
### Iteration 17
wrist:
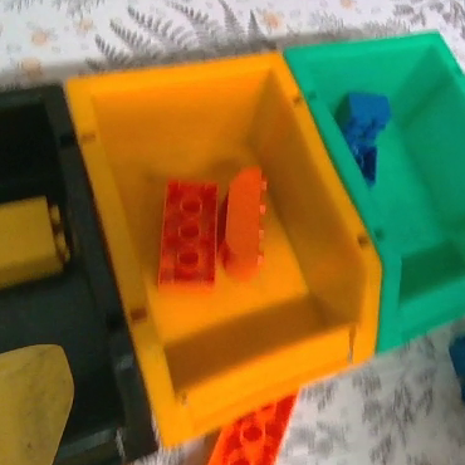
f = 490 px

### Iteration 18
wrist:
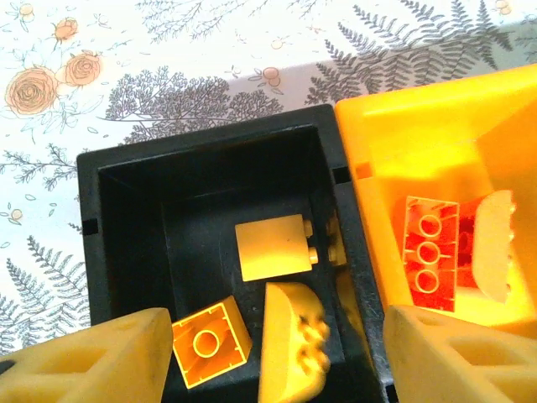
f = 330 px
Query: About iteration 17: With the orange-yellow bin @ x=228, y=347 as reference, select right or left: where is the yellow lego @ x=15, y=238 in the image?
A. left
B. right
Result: A.
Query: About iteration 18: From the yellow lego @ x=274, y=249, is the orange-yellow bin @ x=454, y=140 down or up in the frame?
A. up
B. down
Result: A.
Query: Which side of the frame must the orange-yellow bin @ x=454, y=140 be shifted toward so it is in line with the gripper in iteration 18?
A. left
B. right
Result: A.
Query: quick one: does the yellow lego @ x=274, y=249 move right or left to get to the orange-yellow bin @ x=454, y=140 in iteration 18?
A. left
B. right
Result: B.
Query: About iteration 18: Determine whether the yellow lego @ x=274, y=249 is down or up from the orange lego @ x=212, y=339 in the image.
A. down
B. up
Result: B.
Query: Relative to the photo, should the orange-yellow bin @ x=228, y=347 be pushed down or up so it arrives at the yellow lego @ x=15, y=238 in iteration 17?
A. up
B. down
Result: A.
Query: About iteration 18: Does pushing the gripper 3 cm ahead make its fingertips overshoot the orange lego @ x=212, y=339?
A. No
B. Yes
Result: A.
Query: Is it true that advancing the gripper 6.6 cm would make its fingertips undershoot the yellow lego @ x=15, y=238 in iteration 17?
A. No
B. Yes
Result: B.
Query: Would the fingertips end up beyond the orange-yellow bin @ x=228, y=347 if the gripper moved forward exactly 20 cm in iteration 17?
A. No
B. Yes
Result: B.
